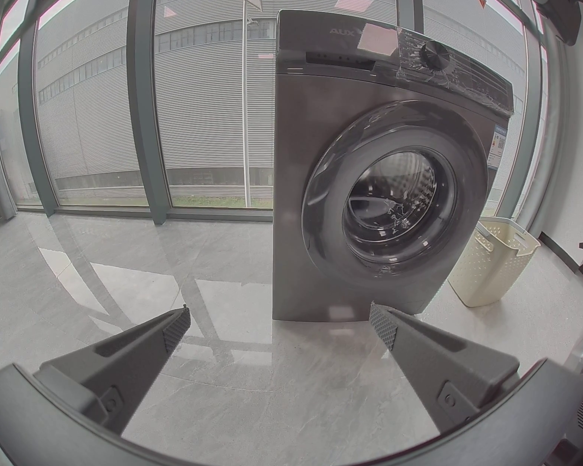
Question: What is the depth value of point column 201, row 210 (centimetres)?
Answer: 119.6 cm

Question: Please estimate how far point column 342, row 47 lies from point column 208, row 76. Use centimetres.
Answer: 92.9 cm

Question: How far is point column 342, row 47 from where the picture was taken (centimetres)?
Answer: 22.0 cm

